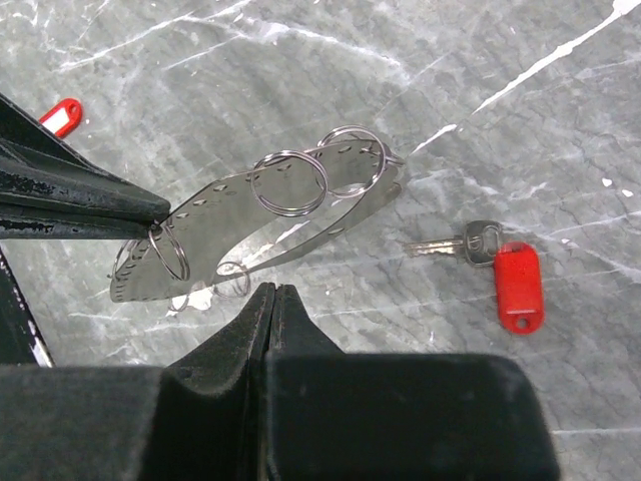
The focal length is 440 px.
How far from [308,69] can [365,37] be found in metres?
0.038

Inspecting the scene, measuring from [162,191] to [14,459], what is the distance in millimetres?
277

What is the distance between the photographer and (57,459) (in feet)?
0.093

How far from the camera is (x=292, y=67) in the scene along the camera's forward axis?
0.267 metres

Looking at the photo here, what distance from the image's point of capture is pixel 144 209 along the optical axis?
120 millimetres

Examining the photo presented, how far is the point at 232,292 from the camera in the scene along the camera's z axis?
0.903 feet

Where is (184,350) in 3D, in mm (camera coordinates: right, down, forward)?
(-90, 73, 283)

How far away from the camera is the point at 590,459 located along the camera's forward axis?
231 mm

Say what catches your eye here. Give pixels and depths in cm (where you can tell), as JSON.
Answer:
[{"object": "keyring", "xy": [264, 194]}, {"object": "red tag", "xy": [518, 286], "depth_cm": 23.2}]

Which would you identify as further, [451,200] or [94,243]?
[94,243]

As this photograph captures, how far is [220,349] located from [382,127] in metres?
0.197

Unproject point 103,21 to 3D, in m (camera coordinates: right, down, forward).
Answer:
(-0.155, -0.156, 0.298)

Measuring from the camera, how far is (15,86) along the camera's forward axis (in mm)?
316

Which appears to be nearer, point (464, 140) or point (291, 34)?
point (464, 140)

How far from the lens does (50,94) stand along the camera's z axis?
1.013 feet

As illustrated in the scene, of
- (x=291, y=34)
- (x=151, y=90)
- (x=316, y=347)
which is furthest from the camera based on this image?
(x=151, y=90)

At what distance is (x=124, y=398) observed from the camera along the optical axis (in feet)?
0.102

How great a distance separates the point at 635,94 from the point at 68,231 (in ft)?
0.864
